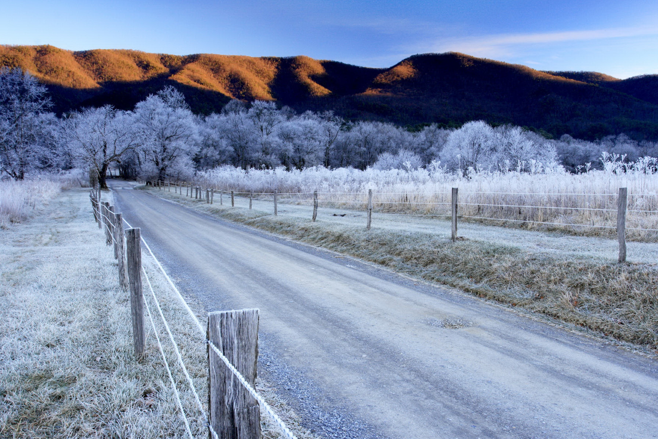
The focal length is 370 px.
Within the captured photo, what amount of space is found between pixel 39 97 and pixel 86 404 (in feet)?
137

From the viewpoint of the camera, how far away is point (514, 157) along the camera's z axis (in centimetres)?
4213

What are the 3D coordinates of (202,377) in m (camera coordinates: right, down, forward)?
(-1.19, 1.49, 3.55)

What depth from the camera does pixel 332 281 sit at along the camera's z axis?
7.41 metres

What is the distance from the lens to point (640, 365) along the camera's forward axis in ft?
13.2

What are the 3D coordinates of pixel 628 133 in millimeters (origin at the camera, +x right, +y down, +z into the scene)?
(53888, -15500, 67021)

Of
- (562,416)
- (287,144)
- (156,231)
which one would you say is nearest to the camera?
(562,416)

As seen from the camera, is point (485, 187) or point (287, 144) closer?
point (485, 187)

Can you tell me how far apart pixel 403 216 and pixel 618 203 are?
9157 mm

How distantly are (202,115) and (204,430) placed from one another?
84899 mm

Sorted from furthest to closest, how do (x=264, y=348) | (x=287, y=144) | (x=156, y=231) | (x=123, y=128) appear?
(x=287, y=144) → (x=123, y=128) → (x=156, y=231) → (x=264, y=348)

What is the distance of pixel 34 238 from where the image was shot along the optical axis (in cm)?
1172

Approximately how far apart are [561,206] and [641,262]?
222 inches

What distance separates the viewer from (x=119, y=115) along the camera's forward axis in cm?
5086

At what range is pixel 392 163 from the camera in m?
50.6

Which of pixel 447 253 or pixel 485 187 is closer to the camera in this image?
pixel 447 253

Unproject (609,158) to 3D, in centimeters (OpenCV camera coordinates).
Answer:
(3042, -658, 4038)

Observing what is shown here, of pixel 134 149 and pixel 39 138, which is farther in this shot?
pixel 134 149

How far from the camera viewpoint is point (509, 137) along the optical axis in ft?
146

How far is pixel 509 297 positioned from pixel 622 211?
7.75 ft

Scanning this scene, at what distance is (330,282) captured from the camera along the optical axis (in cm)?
732

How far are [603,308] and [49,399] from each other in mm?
6561

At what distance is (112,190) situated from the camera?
41.5m
